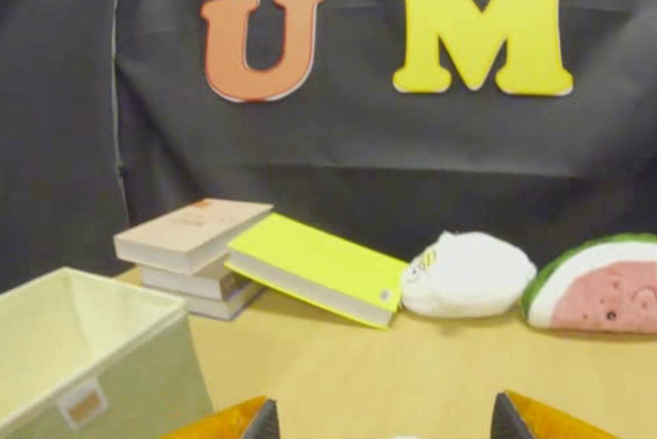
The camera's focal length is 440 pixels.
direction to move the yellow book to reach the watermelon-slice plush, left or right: right
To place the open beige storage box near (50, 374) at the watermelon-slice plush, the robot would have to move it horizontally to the right in the image.
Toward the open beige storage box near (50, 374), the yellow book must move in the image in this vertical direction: down.
